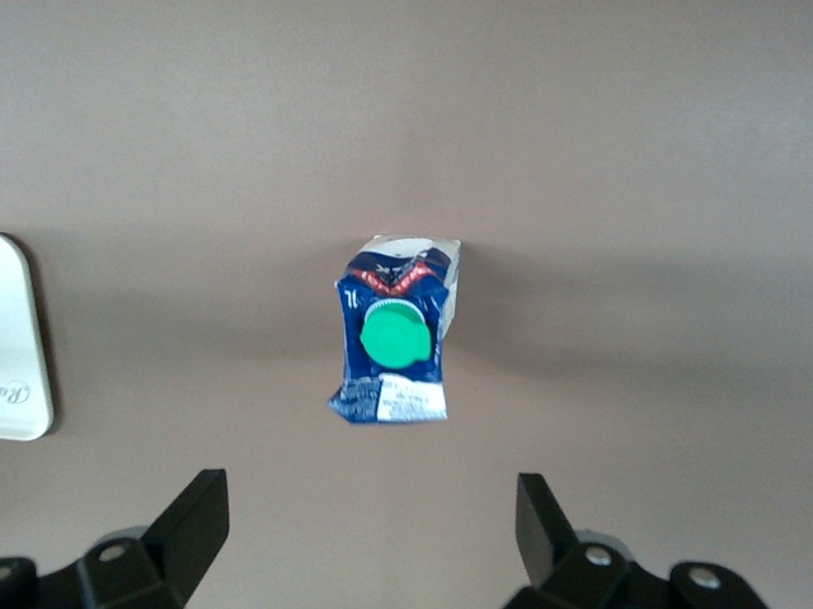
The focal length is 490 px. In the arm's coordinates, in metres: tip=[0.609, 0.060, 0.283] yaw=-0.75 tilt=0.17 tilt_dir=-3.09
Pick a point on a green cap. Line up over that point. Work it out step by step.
Green cap: pixel (396, 339)
Going straight down, the gripper lands at: (407, 382)
Offset right in the image ≈ -0.005 m
Offset up in the image ≈ 0.024 m
Image right, in the arm's axes = (cos(yaw), sin(yaw)) = (cos(-0.75), sin(-0.75)) = (0.732, -0.682)
Image up, in the arm's axes = (-sin(yaw), cos(yaw)) = (0.682, 0.732)
Move = offset right × image right + offset up × image up = -0.005 × (0.732, -0.682) + 0.024 × (0.682, 0.732) = (0.013, 0.021) m
New position = tip + move = (0.609, 0.060) + (0.013, 0.021) = (0.622, 0.081) m
Length of the move = √(0.013² + 0.021²) = 0.025 m
Already lined up (within 0.02 m)? 0.025 ≥ 0.02, so no
